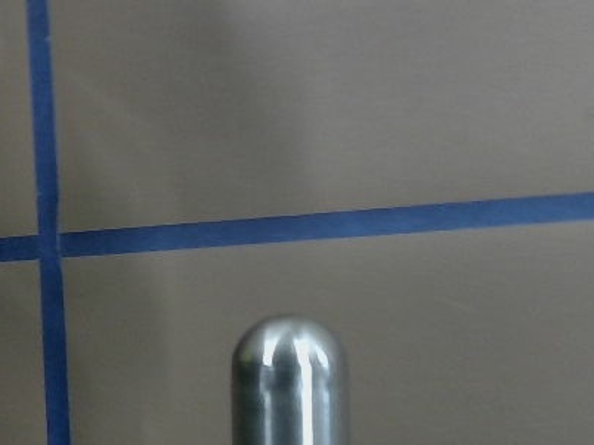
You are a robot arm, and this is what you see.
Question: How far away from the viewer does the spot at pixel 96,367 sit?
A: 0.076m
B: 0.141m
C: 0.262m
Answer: C

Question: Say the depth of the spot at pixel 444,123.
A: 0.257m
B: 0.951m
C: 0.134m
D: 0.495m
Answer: A

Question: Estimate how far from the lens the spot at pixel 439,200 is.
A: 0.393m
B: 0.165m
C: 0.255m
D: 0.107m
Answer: C

